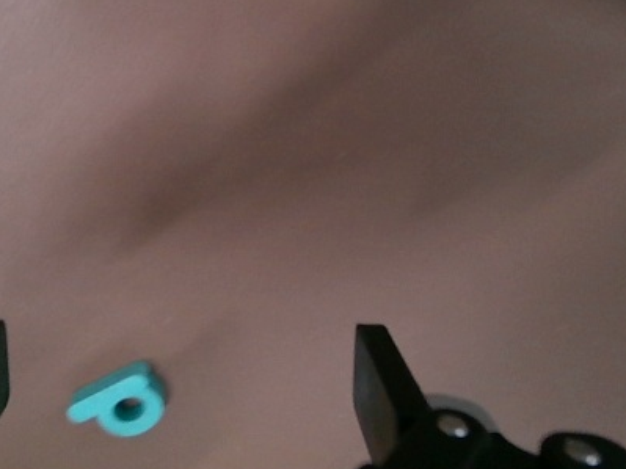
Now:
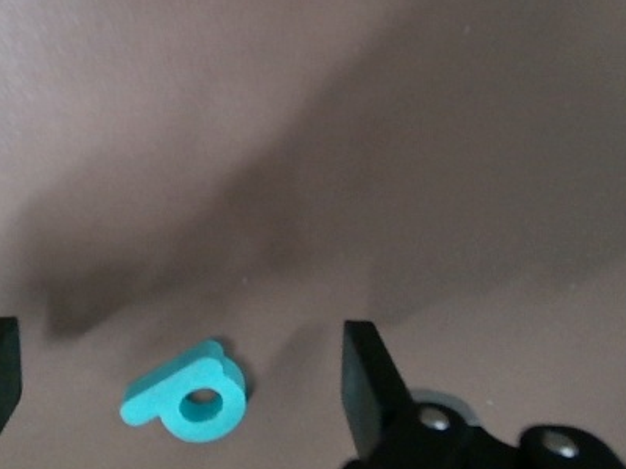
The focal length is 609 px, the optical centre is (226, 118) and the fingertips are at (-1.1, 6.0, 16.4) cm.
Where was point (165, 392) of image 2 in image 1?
[102, 400]
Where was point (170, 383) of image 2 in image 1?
[106, 393]
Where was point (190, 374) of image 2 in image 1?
[122, 386]
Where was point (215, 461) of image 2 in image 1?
[139, 452]
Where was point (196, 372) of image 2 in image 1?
[127, 385]
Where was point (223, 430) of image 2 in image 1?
[145, 427]
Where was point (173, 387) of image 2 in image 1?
[108, 396]
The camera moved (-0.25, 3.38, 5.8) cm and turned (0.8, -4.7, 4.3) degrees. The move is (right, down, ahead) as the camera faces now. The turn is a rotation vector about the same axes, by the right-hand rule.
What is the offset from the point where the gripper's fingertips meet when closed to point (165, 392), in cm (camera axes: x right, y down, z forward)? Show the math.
In image 1: (102, 400)
Lens distortion: small
Without the rotation = (102, 400) rotated by (-0.8, 4.7, -4.3) degrees = (174, 414)
Disparity in y = 414 − 392 = 22 px
Pixels from centre = 414 − 118 = 296 px
Depth = (focal length × move down − pixels from centre × move ahead) ÷ disparity = (609 × 3.38 − 296 × 5.8) ÷ 22 = (2058.42 − 1716.8) ÷ 22 = 341.62 ÷ 22 = 15.5 cm
Right of the camera = (x − centre x) × depth ÷ focal length = (165 − 226) × 15.5 ÷ 609 = -1.6 cm
Down from the camera = (y − centre y) × depth ÷ focal length = (392 − 118) × 15.5 ÷ 609 = 7.0 cm
From the fingertips = (right, down, depth) − fingertips = (-1.6, 7.0, 15.5) − (-1.1, 6.0, 16.4) = (-0.5, 1.0, -0.9) cm
Between the fingers? yes
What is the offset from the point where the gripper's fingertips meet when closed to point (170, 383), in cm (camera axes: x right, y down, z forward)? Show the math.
In image 1: (106, 393)
Lens distortion: small, but the point shifts too little to triangulate reliably
Depth ≈ 16.2 cm
Right of the camera = (x − centre x) × depth ÷ focal length = (170 − 226) × 16.2 ÷ 609 = -1.5 cm
Down from the camera = (y − centre y) × depth ÷ focal length = (383 − 118) × 16.2 ÷ 609 = 7.0 cm
From the fingertips = (right, down, depth) − fingertips = (-1.5, 7.0, 16.2) − (-1.1, 6.0, 16.4) = (-0.4, 1.0, -0.2) cm
Between the fingers? maybe
